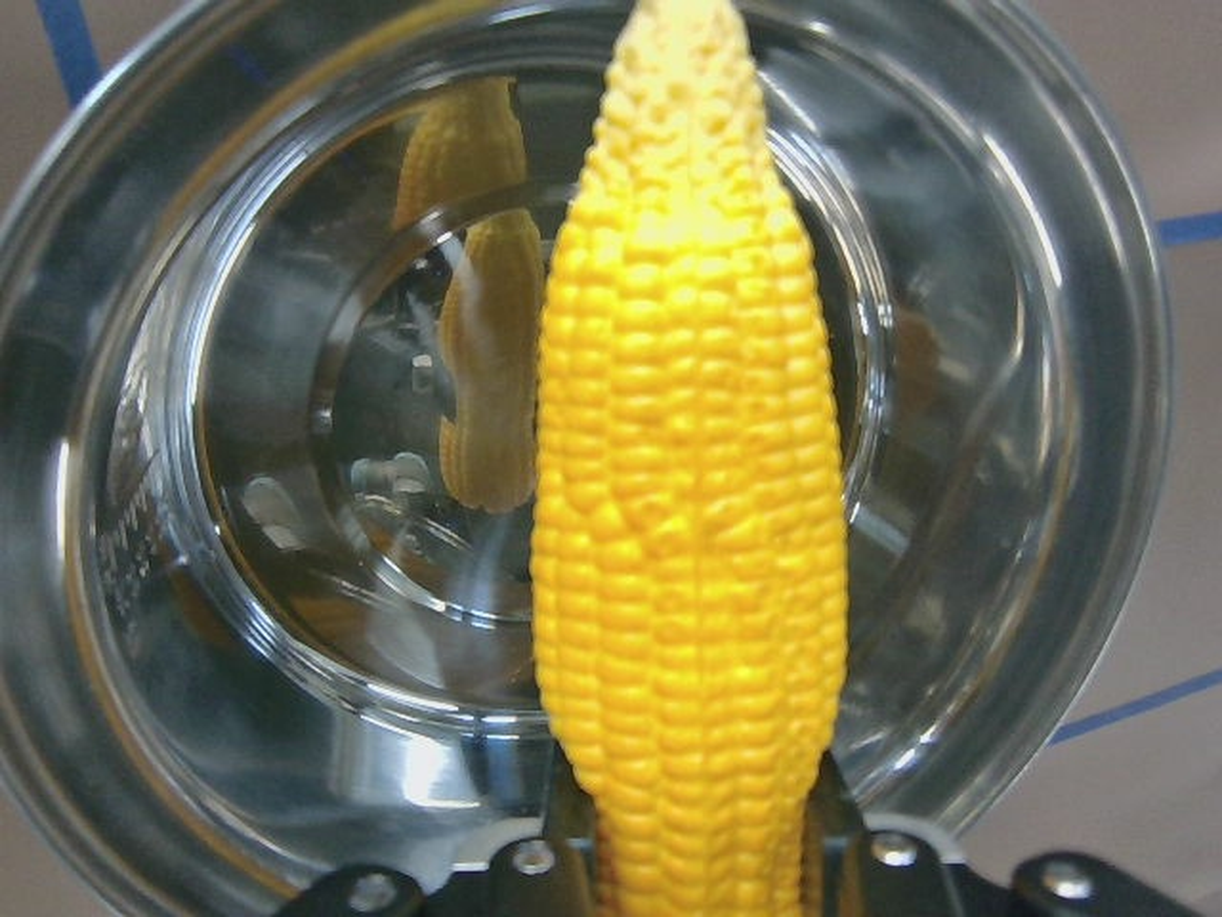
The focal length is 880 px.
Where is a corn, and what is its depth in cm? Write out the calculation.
Position in the image: (690, 495)
Endpoints: (537, 458), (841, 458)
Span in the image = 841 − 537 = 304 px
Real span ≈ 4.2 cm
Depth = focal length × real span ÷ span in the image = 880 × 4.2 ÷ 304 = 12.2 cm
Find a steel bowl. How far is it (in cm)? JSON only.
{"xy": [249, 575], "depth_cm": 23.8}
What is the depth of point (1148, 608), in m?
0.416
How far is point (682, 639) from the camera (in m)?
0.119
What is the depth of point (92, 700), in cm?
15.8
